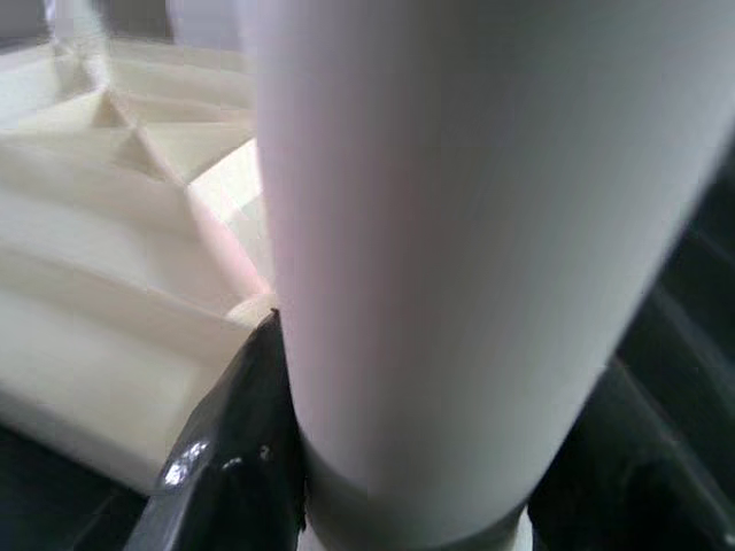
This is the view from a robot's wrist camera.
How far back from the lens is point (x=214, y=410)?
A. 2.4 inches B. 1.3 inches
A

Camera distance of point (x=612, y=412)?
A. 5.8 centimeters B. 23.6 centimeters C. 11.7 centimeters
A

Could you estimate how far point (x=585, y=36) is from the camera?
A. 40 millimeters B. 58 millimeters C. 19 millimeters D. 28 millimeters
A

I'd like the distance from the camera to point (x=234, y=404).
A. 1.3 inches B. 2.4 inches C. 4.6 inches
B

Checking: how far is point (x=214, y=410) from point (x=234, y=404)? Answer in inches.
0.1 inches

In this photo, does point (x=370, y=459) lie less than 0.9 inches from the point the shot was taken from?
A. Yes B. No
B

